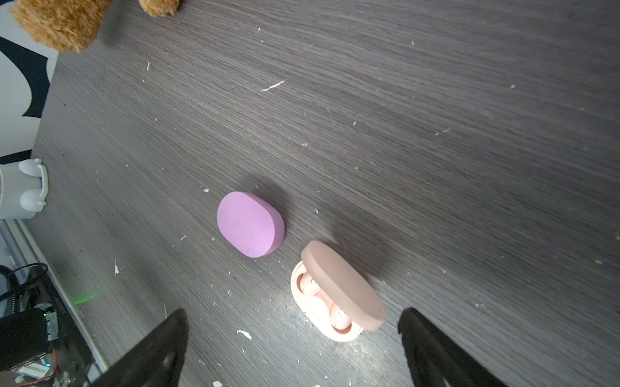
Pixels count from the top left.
Measured from the camera, the spot at x=341, y=304 is 116 mm away.
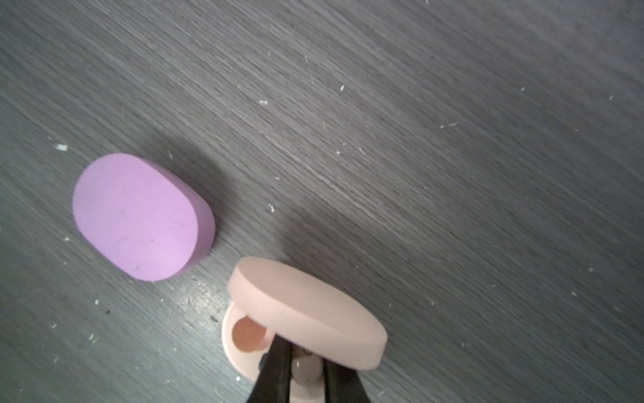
Measured from the camera, the spot at x=450, y=388 is 113 mm away.
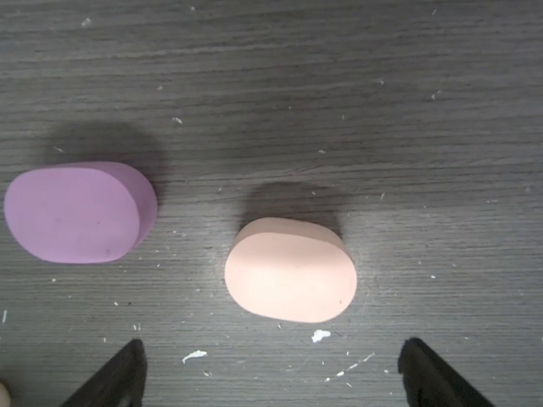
Measured from the camera, the spot at x=244, y=209 is 144 mm away.
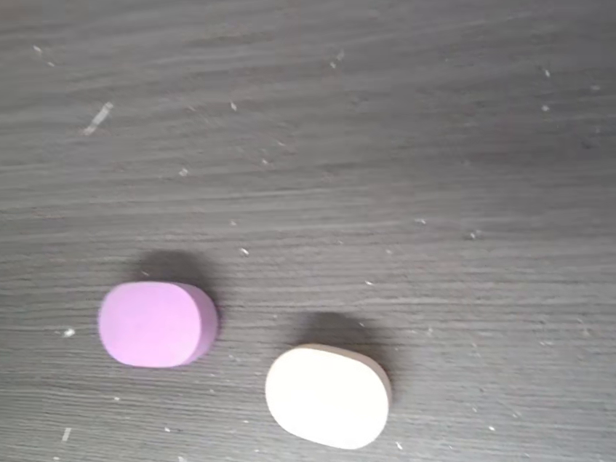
Measured from the camera, the spot at x=561, y=243 is 214 mm away.
